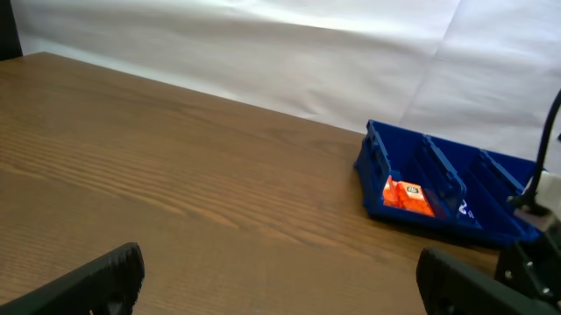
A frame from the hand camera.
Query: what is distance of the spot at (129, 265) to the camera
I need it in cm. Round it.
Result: 9
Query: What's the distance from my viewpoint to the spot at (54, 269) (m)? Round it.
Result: 0.24
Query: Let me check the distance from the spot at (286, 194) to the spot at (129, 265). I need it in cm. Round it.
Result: 30
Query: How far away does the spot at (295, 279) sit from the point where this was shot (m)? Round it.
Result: 0.28
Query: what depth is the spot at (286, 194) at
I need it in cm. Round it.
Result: 39
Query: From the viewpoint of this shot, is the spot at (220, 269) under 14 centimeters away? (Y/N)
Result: N
